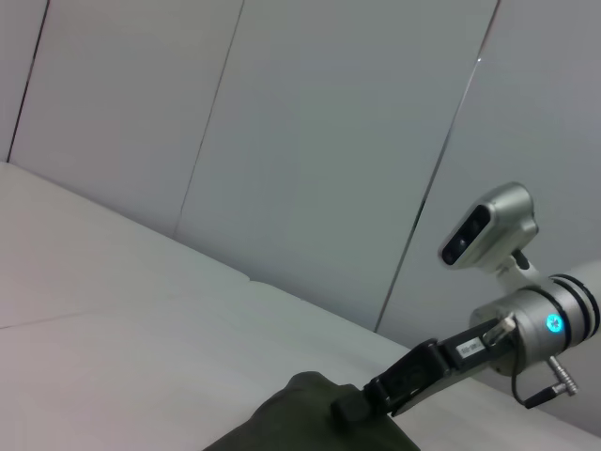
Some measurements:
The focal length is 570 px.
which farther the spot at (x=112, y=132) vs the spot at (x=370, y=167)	The spot at (x=112, y=132).
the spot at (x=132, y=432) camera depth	40.2 cm.
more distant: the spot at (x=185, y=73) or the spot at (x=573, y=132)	The spot at (x=185, y=73).
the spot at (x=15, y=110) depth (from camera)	112.5 cm.
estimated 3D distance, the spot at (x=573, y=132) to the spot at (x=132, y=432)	66.2 cm.
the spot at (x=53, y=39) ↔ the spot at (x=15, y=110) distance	15.6 cm.
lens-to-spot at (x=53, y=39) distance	110.1 cm.
